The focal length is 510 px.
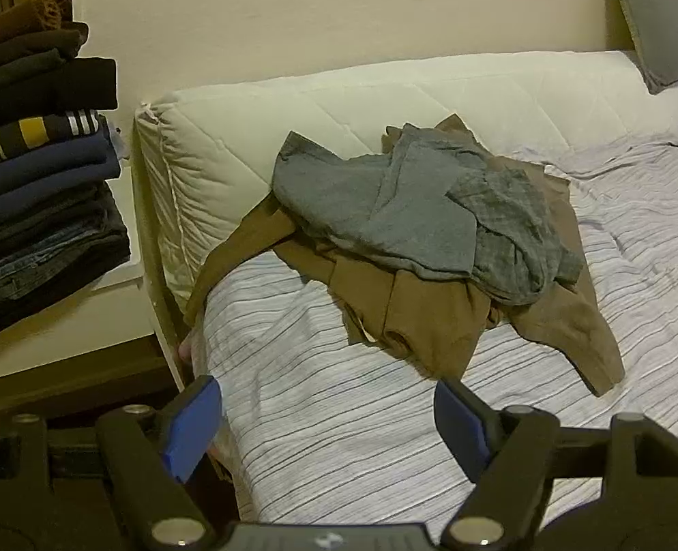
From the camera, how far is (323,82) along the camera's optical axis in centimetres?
85.7

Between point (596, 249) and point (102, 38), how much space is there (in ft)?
2.990

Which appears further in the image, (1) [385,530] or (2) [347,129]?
(2) [347,129]

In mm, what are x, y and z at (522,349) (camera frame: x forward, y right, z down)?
(634, 239, 97)

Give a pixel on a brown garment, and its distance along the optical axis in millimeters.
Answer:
(419, 318), 609 millimeters

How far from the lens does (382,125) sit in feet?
2.883

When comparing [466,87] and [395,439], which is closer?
[395,439]

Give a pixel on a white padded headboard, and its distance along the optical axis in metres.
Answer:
(406, 106), 0.893 metres

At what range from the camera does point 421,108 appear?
2.965ft

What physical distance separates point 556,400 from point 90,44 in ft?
2.935

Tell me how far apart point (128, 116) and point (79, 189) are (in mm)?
315

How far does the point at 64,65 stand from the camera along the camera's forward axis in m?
0.508

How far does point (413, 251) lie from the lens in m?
0.643

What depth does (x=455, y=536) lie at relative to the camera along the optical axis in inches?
2.40

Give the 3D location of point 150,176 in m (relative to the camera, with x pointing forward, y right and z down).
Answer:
(0.880, -0.345, -0.182)

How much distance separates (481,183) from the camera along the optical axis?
68.1 cm

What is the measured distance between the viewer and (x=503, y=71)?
969 millimetres

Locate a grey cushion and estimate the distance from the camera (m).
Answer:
(658, 11), 1.041 m

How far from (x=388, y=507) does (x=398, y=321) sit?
0.219 m

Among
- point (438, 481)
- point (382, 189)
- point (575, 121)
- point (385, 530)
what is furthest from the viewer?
point (575, 121)
